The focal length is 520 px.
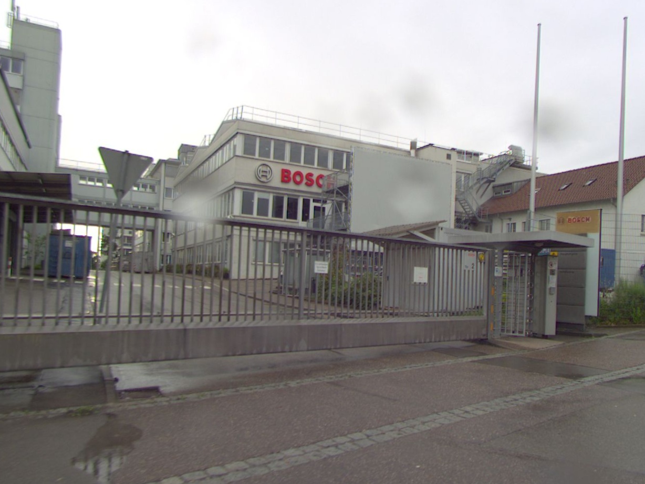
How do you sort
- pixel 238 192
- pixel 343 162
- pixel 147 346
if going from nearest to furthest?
1. pixel 147 346
2. pixel 238 192
3. pixel 343 162

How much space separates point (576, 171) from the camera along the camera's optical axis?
46545mm

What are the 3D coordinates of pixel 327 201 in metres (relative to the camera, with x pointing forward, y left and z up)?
(43.82, -0.40, 3.24)

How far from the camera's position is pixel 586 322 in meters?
14.9

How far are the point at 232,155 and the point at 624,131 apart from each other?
101ft

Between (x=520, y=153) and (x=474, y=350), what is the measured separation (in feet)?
156

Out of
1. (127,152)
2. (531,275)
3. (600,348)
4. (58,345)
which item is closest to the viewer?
(58,345)

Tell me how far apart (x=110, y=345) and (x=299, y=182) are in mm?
36443

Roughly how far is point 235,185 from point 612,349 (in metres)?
33.0

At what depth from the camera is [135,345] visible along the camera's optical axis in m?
6.93

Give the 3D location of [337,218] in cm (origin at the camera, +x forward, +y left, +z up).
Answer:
(3776, -113, 158)

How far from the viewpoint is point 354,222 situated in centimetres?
3612

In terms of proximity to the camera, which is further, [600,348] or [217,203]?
[217,203]

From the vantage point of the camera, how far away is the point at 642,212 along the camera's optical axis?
37.8 m

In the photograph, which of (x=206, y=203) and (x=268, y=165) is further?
(x=206, y=203)

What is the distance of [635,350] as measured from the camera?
1039cm

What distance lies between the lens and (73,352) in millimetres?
6465

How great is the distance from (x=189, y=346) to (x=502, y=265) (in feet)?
26.2

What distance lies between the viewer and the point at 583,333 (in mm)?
13050

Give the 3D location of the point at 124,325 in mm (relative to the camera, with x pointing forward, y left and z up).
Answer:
(6898, 2631, -1068)

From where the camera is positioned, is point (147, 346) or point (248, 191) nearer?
point (147, 346)

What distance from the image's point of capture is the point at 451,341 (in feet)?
39.3

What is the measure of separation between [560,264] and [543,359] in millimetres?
4113
